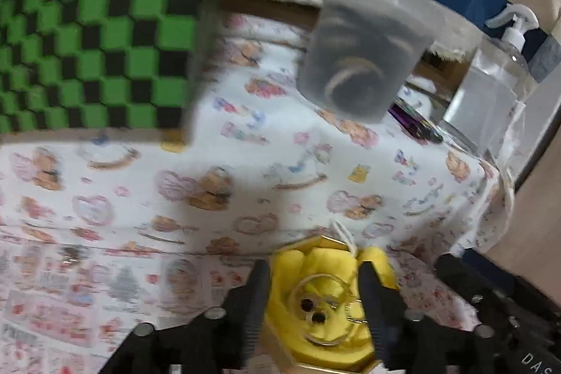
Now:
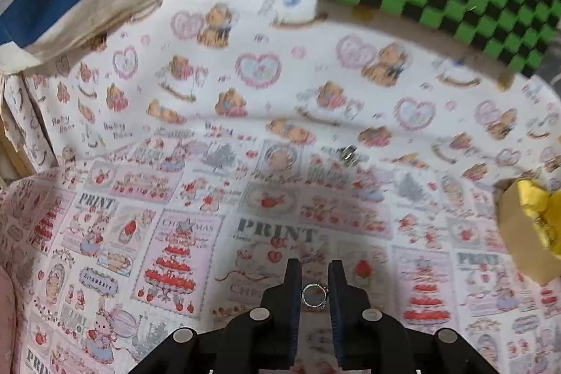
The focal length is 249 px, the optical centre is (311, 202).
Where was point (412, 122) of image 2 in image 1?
[96, 218]
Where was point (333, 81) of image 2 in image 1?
[23, 194]
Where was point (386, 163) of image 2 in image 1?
[109, 256]
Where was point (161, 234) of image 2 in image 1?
out of view
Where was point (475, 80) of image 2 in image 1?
[130, 152]
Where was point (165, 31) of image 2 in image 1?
out of view
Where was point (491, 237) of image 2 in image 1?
hidden
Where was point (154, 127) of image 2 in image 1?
out of view
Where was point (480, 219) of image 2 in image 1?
hidden
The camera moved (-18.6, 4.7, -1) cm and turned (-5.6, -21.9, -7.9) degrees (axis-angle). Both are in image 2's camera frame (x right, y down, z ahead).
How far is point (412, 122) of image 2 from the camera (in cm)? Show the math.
Match in image 1: (96, 218)
Lens distortion: too large to triangulate
Depth by eye ≈ 19.5 cm
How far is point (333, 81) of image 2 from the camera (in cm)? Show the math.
Match in image 1: (23, 194)
Lens distortion: too large to triangulate
Depth by eye ≈ 17.5 cm
